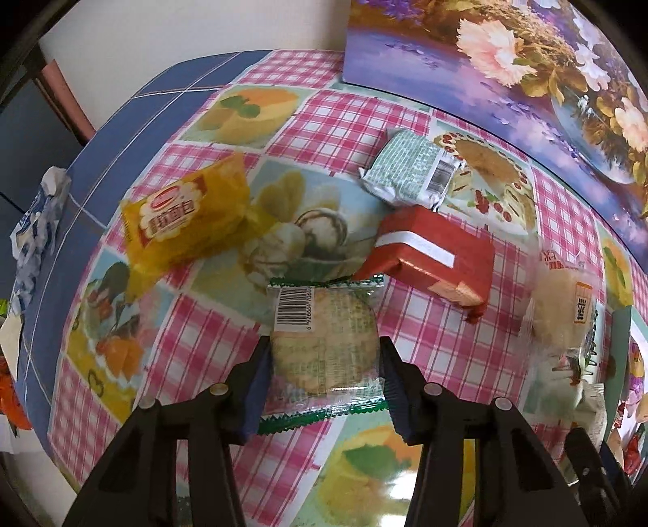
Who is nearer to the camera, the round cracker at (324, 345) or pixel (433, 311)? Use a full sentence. Of the round cracker at (324, 345) and pixel (433, 311), the camera is closer to the round cracker at (324, 345).
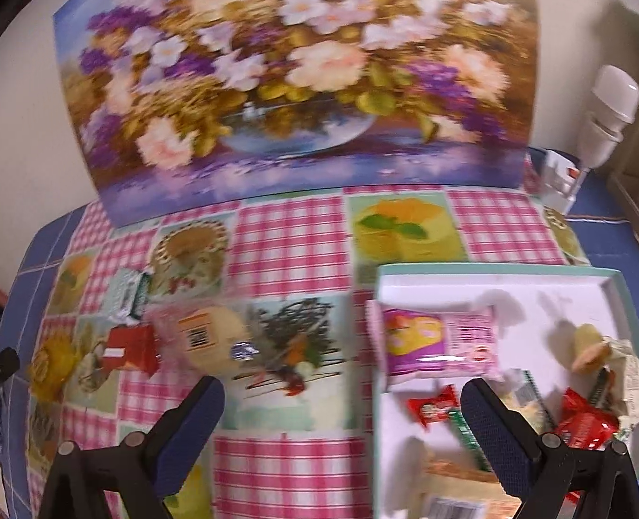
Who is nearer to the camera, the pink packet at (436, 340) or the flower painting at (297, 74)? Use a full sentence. Of the pink packet at (436, 340) and the flower painting at (297, 74), the camera is closer to the pink packet.
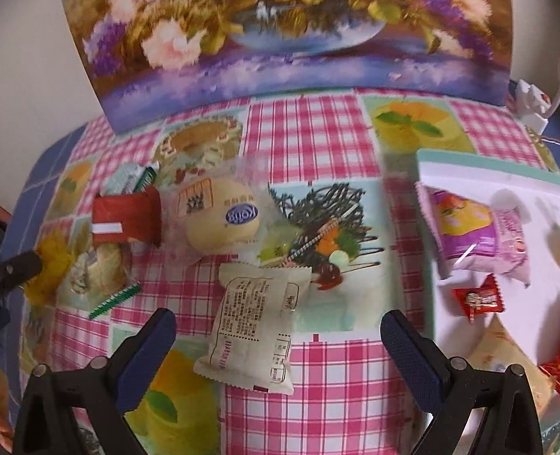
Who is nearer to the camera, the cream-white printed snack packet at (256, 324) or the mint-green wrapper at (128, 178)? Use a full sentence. Of the cream-white printed snack packet at (256, 324) and the mint-green wrapper at (128, 178), the camera is closer to the cream-white printed snack packet.
